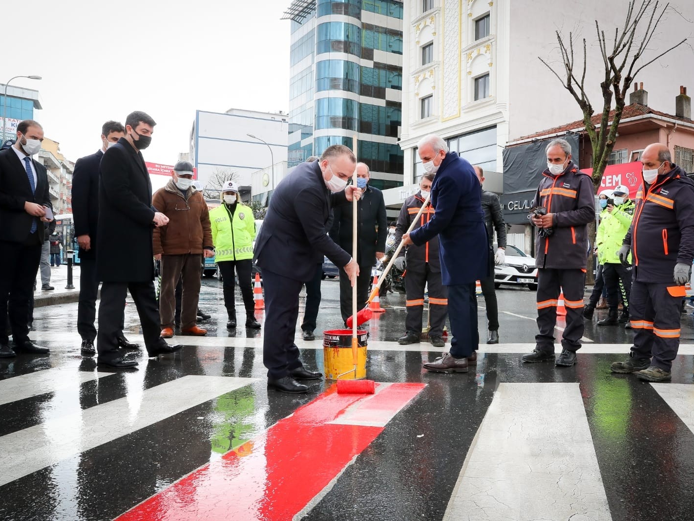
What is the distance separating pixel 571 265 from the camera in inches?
219

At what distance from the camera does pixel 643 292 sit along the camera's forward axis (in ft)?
17.4

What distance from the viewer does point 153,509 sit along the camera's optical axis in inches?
94.6

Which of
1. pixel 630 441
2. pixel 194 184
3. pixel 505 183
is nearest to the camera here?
pixel 630 441

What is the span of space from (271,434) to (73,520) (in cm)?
122

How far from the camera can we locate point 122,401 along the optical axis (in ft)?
13.7

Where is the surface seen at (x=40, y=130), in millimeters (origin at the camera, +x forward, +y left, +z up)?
(6377, 3184, 1349)

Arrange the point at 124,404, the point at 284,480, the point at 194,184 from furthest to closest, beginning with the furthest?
the point at 194,184 > the point at 124,404 > the point at 284,480

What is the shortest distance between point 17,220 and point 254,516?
16.0 feet

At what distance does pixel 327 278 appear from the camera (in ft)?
82.9

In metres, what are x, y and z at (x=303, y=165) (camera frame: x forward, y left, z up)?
(4.76, 0.34, 0.74)

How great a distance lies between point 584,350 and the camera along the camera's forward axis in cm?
647

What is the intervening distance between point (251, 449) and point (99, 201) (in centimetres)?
332

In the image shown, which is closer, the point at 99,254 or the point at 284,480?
the point at 284,480

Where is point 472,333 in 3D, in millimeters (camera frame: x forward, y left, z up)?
(5305, -1094, -638)

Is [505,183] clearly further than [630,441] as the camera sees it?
Yes

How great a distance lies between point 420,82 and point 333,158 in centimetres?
3090

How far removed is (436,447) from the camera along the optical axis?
3.14m

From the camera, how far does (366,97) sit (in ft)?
171

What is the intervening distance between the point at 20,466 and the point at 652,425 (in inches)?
135

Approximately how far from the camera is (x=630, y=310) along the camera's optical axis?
553cm

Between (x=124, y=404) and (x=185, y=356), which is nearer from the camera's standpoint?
(x=124, y=404)

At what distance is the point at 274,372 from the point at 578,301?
2903 mm
